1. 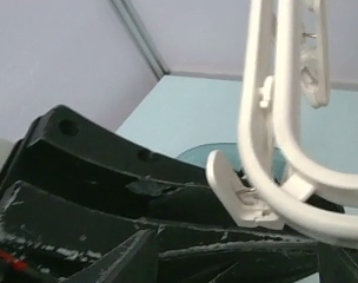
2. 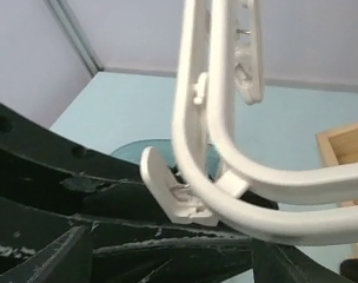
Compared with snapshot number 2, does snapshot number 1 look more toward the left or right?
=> Left
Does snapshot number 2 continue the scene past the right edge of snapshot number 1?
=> Yes
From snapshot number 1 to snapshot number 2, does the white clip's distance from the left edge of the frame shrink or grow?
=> Shrink
